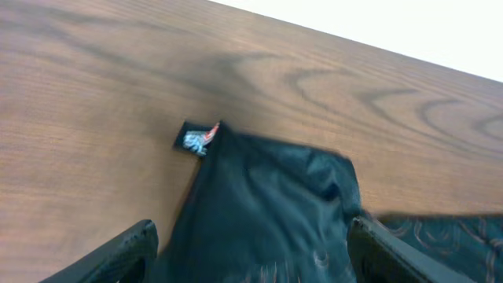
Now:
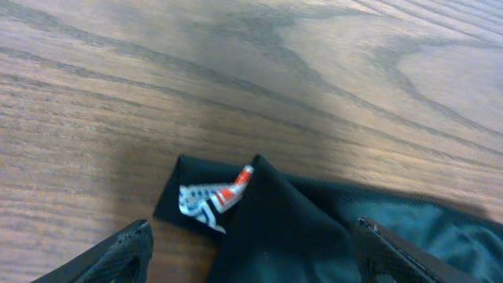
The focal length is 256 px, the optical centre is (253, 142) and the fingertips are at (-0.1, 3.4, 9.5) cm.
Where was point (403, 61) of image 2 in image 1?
[300, 81]
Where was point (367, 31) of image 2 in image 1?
[280, 65]
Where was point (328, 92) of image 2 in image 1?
[259, 95]
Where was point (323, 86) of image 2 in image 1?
[256, 92]
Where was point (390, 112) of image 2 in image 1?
[292, 106]
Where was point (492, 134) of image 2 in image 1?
[347, 118]
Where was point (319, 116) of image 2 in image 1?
[254, 106]
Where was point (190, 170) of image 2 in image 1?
[190, 127]
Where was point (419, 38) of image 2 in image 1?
[309, 69]
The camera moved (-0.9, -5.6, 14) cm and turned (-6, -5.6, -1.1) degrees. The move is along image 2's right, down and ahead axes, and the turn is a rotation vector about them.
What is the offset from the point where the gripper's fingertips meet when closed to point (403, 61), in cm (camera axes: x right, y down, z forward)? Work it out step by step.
Same point in image 1: (300, 81)
Lens distortion: small
With the camera's turn undone = (300, 81) rotated by (6, 5.6, 1.1) degrees = (330, 51)
Parallax in x = 330 - 403 = -73 px
Pixels from centre = 330 - 253 = 77 px
Depth = (focal length * move right - pixels from centre * move ahead) / parallax = (256 * (-0.9) - 77 * 14) / (-73) = (-230.4 - 1078) / (-73) = -1308.4 / (-73) = 17.9 cm
Right of the camera = (x - centre x) * depth / focal length = (403 - 253) * 17.9 / 256 = 10.5 cm
Down from the camera = (y - centre y) * depth / focal length = (61 - 142) * 17.9 / 256 = -5.7 cm
From the fingertips = (right, down, depth) - fingertips = (10.5, -5.7, 17.9) - (-0.1, 3.4, 9.5) = (10.6, -9.1, 8.4) cm
If I closed now, would that point be between the fingertips? no
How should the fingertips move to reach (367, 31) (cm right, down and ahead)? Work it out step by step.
Same point in image 1: (280, 65)
Lens distortion: small
With the camera's turn undone = (280, 65) rotated by (6, 5.6, 1.1) degrees = (309, 34)
Parallax in x = 309 - 367 = -58 px
Pixels from centre = 309 - 253 = 56 px
Depth = (focal length * move right - pixels from centre * move ahead) / parallax = (256 * (-0.9) - 56 * 14) / (-58) = (-230.4 - 784) / (-58) = -1014.4 / (-58) = 17.5 cm
Right of the camera = (x - centre x) * depth / focal length = (367 - 253) * 17.5 / 256 = 7.8 cm
Down from the camera = (y - centre y) * depth / focal length = (31 - 142) * 17.5 / 256 = -7.6 cm
From the fingertips = (right, down, depth) - fingertips = (7.8, -7.6, 17.5) - (-0.1, 3.4, 9.5) = (7.9, -11.0, 8.0) cm
If I closed now, would that point be between the fingertips? no
